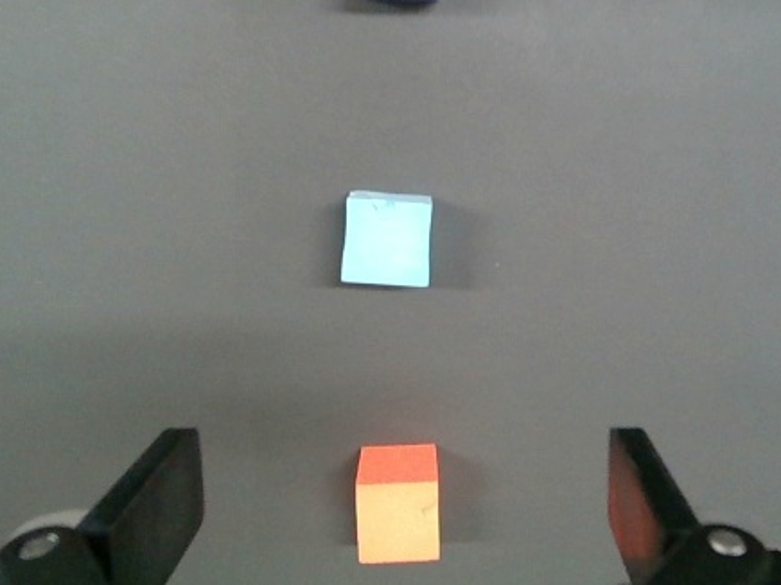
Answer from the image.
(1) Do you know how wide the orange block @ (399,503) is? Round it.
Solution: It measures about 0.06 meters.
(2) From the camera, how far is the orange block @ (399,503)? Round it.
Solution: Looks like 0.52 meters.
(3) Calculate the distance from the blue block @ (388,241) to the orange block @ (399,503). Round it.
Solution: About 0.20 meters apart.
